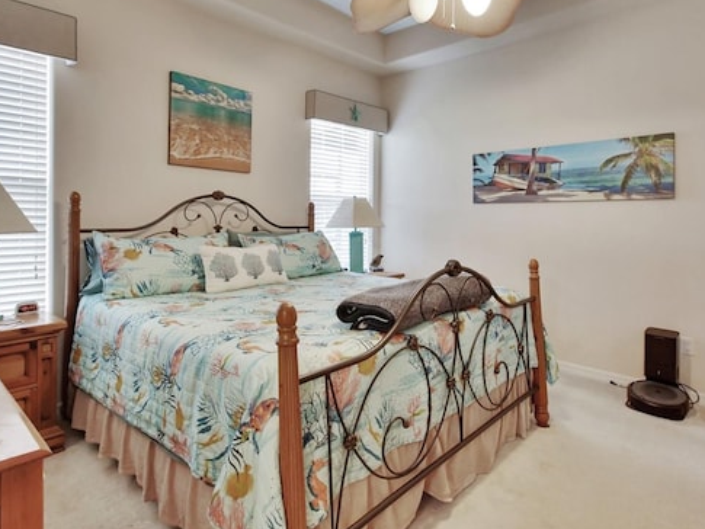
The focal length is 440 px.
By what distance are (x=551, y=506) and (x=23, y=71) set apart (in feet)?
11.7

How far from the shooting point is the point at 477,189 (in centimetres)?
392

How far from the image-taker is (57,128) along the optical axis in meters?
2.68

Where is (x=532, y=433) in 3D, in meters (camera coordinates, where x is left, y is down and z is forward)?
(-1.04, 0.97, 2.45)

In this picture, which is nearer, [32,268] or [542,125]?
[32,268]

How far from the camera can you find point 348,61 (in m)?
4.27

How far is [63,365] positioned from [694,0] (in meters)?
4.58

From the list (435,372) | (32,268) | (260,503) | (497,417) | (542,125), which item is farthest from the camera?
(542,125)

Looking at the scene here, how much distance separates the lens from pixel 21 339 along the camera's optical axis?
219 centimetres

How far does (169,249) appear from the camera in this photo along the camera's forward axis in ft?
8.99

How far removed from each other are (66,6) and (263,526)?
10.1 feet

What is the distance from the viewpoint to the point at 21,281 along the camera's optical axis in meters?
2.64

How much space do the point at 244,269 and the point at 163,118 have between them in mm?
1281

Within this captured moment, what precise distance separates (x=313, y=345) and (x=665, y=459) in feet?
6.49

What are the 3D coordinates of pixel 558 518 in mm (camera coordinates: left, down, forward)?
(-850, 1042, 1752)

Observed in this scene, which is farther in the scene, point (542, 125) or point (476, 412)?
point (542, 125)

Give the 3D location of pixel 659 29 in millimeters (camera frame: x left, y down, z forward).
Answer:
(-2116, -1619, 2889)

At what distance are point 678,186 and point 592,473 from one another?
2.03 meters

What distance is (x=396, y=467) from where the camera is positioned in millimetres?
1629

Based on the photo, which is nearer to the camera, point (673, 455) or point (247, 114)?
point (673, 455)

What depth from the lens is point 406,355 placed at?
165 cm

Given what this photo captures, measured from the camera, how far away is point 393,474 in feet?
5.25

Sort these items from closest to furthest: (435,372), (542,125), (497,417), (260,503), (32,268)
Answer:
(260,503)
(435,372)
(497,417)
(32,268)
(542,125)
